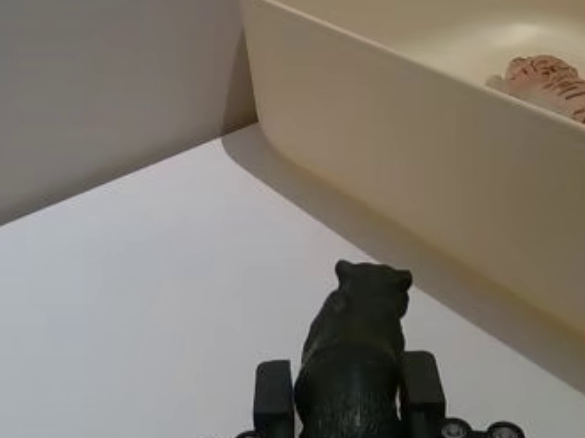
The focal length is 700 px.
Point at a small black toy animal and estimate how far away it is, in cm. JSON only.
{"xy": [350, 392], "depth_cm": 15.8}
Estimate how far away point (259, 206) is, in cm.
29.6
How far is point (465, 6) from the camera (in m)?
0.409
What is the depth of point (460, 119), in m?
0.214
